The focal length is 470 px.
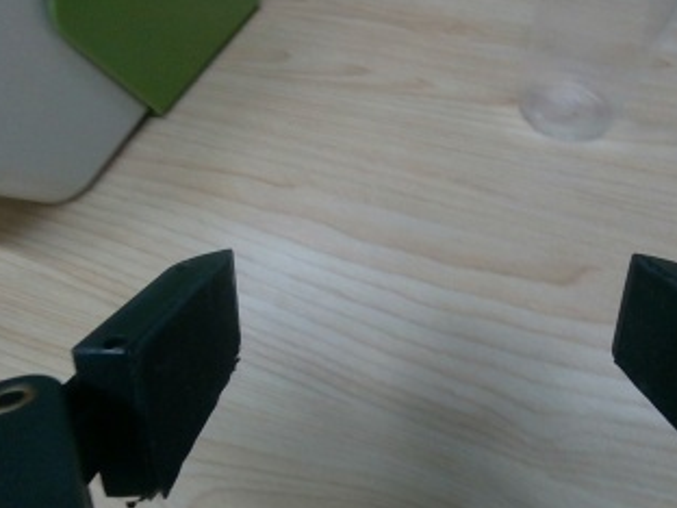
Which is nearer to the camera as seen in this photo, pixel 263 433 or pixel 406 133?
pixel 263 433

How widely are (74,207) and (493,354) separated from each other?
0.194 m

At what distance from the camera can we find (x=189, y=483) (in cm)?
15.4

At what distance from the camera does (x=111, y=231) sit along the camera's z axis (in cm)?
21.5

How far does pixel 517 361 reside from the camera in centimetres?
16.5

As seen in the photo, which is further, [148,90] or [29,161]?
[148,90]

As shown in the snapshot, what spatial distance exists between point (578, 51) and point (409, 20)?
0.133 metres

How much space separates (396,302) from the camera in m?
0.182

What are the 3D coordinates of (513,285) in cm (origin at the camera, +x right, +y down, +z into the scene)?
(6.9, 1.2, 18.2)

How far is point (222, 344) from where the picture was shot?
86mm

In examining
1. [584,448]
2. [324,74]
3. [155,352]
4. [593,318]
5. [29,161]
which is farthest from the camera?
[324,74]

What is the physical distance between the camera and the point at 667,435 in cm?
14.6

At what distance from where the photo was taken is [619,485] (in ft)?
0.457

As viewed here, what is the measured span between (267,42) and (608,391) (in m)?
0.261

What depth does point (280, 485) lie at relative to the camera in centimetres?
15.0

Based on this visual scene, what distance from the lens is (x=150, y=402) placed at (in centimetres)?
6.6

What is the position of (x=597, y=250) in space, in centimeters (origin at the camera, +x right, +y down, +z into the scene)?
(10.8, -0.1, 18.8)

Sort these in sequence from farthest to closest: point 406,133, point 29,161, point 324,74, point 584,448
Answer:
1. point 324,74
2. point 406,133
3. point 29,161
4. point 584,448

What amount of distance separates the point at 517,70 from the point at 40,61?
9.00 inches

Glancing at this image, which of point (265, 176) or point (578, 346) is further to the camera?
point (265, 176)

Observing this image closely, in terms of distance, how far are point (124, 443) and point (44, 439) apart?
0.014 meters

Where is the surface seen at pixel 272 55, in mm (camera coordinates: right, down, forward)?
(-39, -118, 283)

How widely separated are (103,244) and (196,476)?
109 mm
